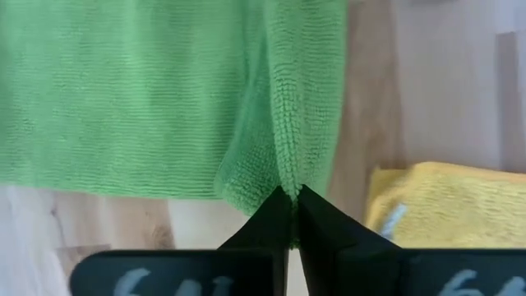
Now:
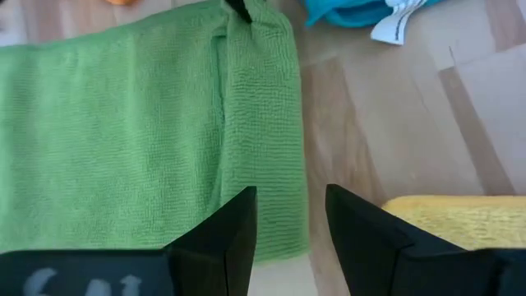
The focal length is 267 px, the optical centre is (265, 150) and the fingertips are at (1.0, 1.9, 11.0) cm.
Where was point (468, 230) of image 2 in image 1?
[477, 200]
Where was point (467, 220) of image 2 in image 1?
[478, 191]
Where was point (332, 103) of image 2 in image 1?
[373, 52]
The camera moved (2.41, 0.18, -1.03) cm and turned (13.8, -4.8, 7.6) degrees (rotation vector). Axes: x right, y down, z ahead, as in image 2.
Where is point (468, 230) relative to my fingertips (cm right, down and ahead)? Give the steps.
In image 1: (477, 200)
Lens distortion: small
With the camera's turn undone = (477, 200) rotated by (-13.8, 4.8, -7.6) degrees = (543, 242)
Disparity in x = 543 − 468 = 75 px
Pixels from centre = 543 − 265 = 278 px
Depth = (focal length × move right − pixels from centre × move ahead) ÷ disparity = (267 × 2.41 − 278 × (-1.03)) ÷ 75 = (643.47 − (-286.34)) ÷ 75 = 929.81 ÷ 75 = 12.4 cm
Right of the camera ≈ 9.6 cm
Down from the camera ≈ 3.8 cm
From the fingertips = (right, down, depth) − fingertips = (9.6, 3.8, 12.4) − (1.0, 1.9, 11.0) = (8.6, 1.9, 1.4) cm
Would the fingertips close on that exact spot? no
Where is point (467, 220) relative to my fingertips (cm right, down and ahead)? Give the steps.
In image 1: (478, 191)
Lens distortion: small
With the camera's turn undone = (478, 191) rotated by (-13.8, 4.8, -7.6) degrees = (540, 231)
Disparity in x = 540 − 467 = 73 px
Pixels from centre = 540 − 265 = 275 px
Depth = (focal length × move right − pixels from centre × move ahead) ÷ disparity = (267 × 2.41 − 275 × (-1.03)) ÷ 73 = (643.47 − (-283.25)) ÷ 73 = 926.72 ÷ 73 = 12.7 cm
Right of the camera = (x − centre x) × depth ÷ focal length = (467 − 265) × 12.7 ÷ 267 = 9.6 cm
Down from the camera = (y − centre y) × depth ÷ focal length = (220 − 150) × 12.7 ÷ 267 = 3.3 cm
From the fingertips = (right, down, depth) − fingertips = (9.6, 3.3, 12.7) − (1.0, 1.9, 11.0) = (8.6, 1.4, 1.7) cm
Would the fingertips close on that exact spot? no
